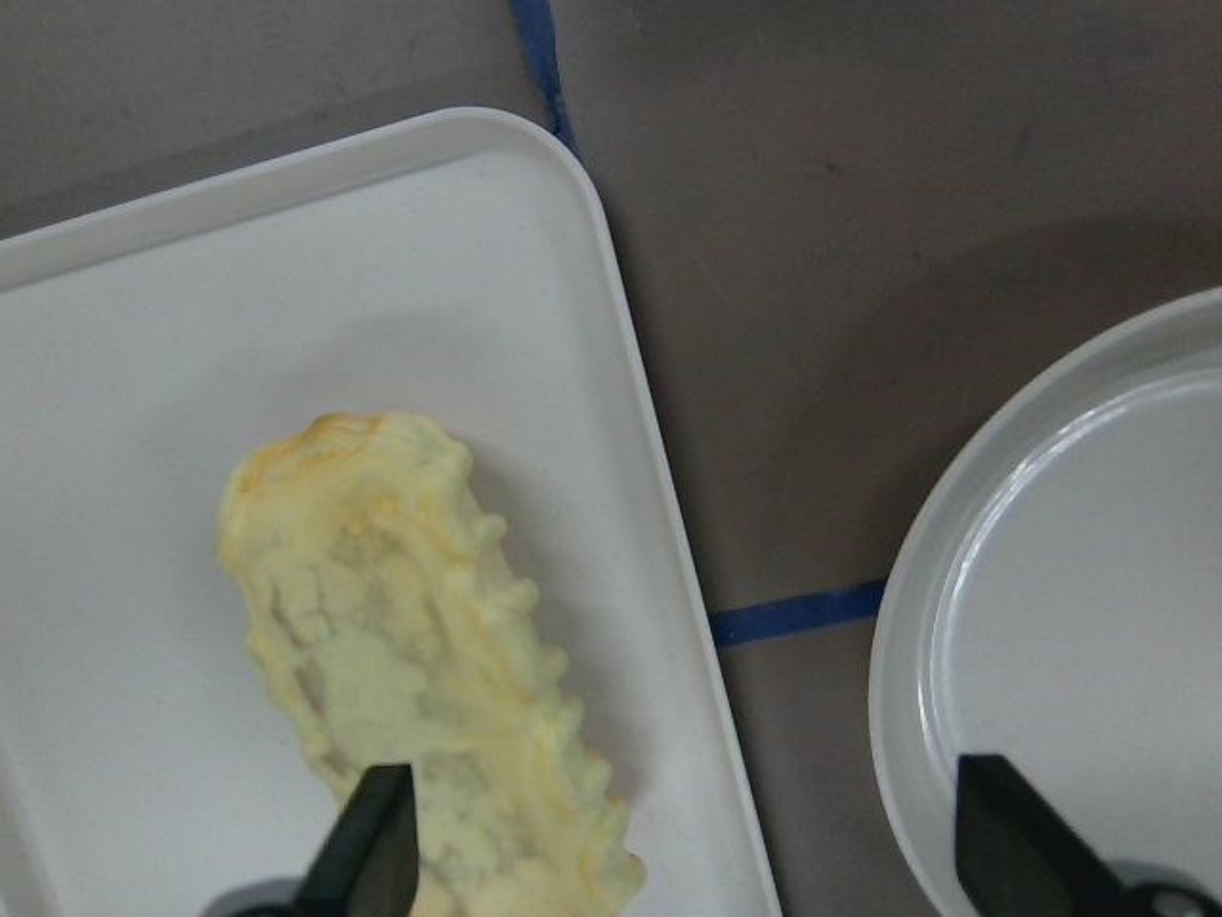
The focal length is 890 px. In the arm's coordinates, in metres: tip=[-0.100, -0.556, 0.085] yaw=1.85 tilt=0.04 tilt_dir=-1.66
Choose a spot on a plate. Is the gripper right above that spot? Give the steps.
Plate: at (1051, 635)
Spot straight below the gripper: (670, 642)
Offset right in the picture ≈ 0.100 m
Offset up in the picture ≈ 0.003 m
Picture right, in the arm's axes = (cos(yaw), sin(yaw)) = (cos(1.85), sin(1.85)) = (-0.276, 0.961)
Picture up, in the arm's axes = (-sin(yaw), cos(yaw)) = (-0.961, -0.276)
Move = offset right · picture right + offset up · picture up = 0.100 · (-0.276, 0.961) + 0.003 · (-0.961, -0.276) = (-0.030, 0.095) m
New position = tip + move = (-0.100, -0.556) + (-0.030, 0.095) = (-0.130, -0.461) m
Length of the move = √((-0.030)² + 0.095²) = 0.100 m
Lined up (within 0.02 m)? 0.100 ≥ 0.02, so no
